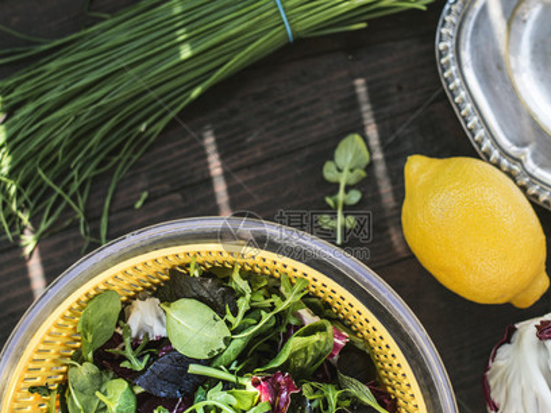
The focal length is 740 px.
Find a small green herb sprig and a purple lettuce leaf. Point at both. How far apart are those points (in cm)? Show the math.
Small green herb sprig: pixel (345, 177), depth ≈ 41.0 cm
Purple lettuce leaf: pixel (274, 396), depth ≈ 32.7 cm
Offset in the image plane ≈ 11.0 cm
Depth offset = 41.0 − 32.7 = 8.3 cm
Straight-line distance = √(offset in the image plane² + depth offset²) = √(11.0² + 8.3²) = 13.8 cm
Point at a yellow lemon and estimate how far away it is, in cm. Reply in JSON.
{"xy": [474, 230], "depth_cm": 35.4}
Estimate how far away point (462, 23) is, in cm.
40.5
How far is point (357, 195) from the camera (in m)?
0.414
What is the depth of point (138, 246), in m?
0.356
